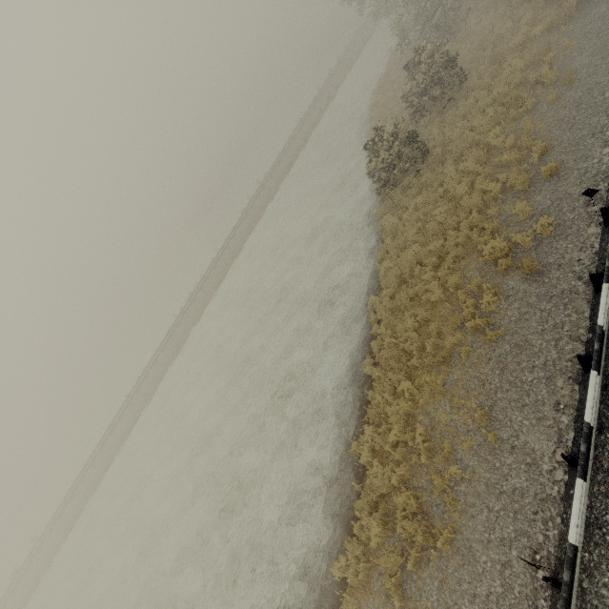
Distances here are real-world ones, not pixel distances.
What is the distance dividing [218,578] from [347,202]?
20.4 meters

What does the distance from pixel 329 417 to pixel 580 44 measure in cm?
1774

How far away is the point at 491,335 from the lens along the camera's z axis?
8395 mm

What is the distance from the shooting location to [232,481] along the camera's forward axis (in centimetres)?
1414

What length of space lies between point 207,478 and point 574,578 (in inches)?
591

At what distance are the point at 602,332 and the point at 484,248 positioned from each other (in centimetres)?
420

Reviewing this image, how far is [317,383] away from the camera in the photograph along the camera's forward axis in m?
13.3

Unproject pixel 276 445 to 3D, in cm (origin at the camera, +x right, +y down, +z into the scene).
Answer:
(-120, 610, 1321)

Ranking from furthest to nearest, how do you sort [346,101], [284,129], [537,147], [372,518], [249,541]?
[284,129] → [346,101] → [249,541] → [537,147] → [372,518]

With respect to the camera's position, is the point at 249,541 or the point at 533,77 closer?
the point at 249,541

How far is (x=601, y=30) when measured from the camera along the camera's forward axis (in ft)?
38.2

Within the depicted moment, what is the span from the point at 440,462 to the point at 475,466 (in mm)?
826

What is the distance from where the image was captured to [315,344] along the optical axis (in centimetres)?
1488

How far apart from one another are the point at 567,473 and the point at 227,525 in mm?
12429

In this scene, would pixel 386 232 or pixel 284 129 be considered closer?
pixel 386 232

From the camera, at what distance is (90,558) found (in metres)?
20.9

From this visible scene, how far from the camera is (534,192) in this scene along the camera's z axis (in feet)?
33.0

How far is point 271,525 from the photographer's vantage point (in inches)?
440

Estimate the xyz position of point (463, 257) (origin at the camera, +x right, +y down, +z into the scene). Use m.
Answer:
(5.64, -1.66, 10.83)

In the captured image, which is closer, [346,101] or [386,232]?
[386,232]

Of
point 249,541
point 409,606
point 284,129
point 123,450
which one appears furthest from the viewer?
point 284,129
